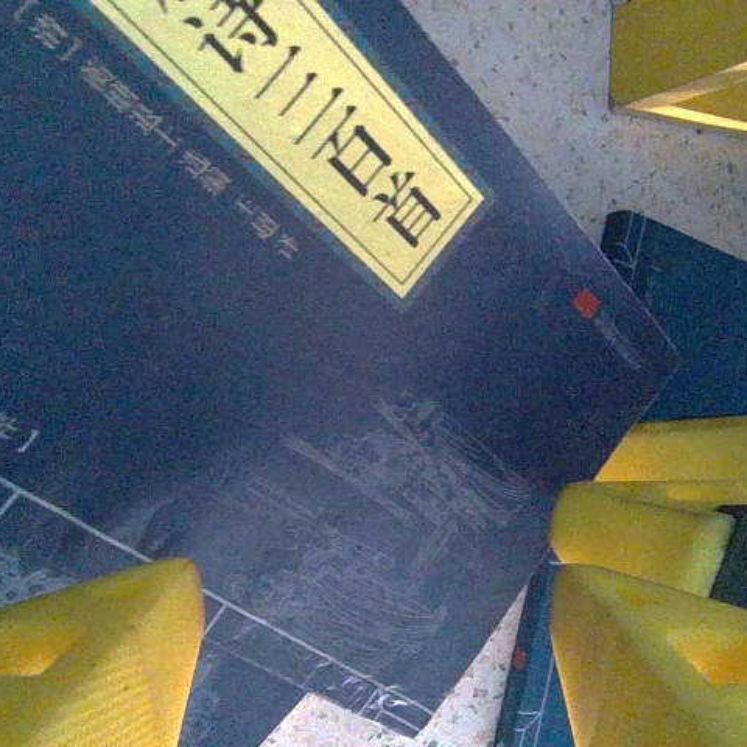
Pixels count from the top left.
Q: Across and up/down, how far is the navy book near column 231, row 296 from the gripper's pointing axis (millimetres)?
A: 30 mm left and 31 mm up.
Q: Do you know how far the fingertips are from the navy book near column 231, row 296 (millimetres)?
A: Roughly 65 mm.
